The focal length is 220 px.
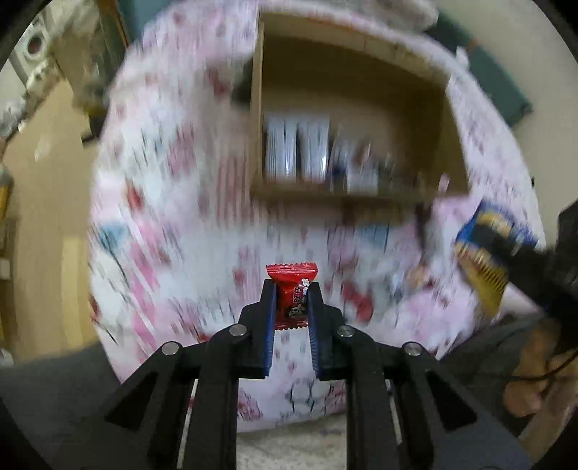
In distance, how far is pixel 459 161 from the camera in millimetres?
237

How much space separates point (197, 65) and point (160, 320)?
0.390 metres

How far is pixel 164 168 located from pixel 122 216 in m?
0.078

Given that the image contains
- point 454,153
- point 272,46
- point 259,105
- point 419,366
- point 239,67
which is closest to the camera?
point 419,366

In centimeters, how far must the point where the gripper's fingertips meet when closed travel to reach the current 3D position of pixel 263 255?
11.4

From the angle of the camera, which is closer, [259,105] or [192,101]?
[259,105]

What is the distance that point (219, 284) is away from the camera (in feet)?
0.724

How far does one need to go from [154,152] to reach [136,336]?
224mm

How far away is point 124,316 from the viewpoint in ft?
0.592

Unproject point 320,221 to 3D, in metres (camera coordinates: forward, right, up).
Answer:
(0.267, 0.037, 0.012)

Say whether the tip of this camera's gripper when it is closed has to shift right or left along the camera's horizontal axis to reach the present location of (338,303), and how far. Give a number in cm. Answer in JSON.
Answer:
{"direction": "right", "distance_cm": 5.6}

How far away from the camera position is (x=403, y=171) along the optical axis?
0.306 meters

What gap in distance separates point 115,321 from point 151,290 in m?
0.064

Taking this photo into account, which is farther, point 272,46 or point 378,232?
point 378,232

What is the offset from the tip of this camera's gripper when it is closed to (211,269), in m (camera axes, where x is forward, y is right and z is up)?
(0.091, -0.083, -0.005)

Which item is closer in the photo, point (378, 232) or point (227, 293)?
point (227, 293)

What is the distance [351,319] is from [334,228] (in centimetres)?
11.2

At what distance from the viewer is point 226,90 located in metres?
0.281

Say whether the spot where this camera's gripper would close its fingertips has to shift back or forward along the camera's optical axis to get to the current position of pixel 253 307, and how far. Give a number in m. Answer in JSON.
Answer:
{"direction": "back", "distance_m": 0.037}

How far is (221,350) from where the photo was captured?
64 mm

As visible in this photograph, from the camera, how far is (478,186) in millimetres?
349

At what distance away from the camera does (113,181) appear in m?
0.220

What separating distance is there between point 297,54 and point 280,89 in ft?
0.217

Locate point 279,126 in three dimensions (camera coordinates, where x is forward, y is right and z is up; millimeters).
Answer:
(254, -14, 130)

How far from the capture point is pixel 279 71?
9.46 inches

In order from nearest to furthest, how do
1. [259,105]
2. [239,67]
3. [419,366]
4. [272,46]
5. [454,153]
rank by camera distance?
1. [419,366]
2. [259,105]
3. [272,46]
4. [454,153]
5. [239,67]

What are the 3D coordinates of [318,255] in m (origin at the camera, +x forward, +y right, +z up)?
(0.256, 0.033, -0.027)
